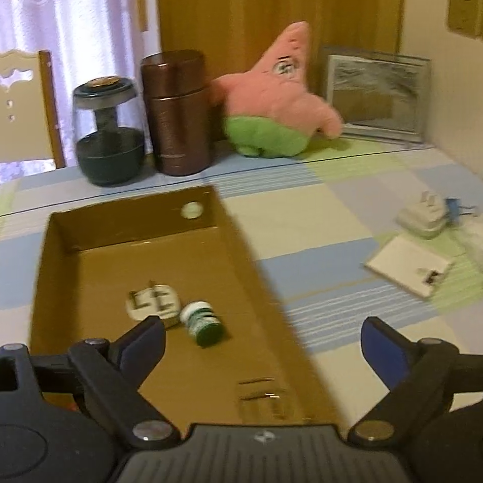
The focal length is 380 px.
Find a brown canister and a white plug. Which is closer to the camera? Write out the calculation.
Brown canister: pixel (174, 78), depth ≈ 52.3 cm
White plug: pixel (425, 217), depth ≈ 46.3 cm
Depths: 46.3 < 52.3
Closer: white plug
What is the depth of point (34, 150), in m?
1.077
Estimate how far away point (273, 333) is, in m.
0.328
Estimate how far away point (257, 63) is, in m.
0.645
